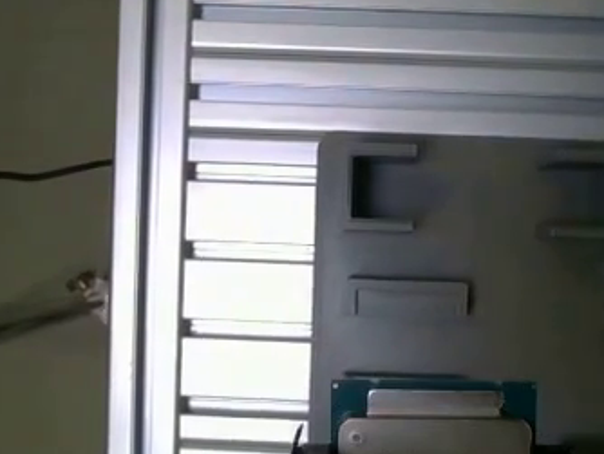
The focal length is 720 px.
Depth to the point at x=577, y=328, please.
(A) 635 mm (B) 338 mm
B
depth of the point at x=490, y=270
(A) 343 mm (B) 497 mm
A
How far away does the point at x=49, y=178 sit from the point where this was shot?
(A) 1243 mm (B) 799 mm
A
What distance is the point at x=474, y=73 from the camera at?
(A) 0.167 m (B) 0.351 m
B
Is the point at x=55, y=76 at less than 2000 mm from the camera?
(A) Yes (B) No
A
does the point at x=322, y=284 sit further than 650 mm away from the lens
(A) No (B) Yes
A
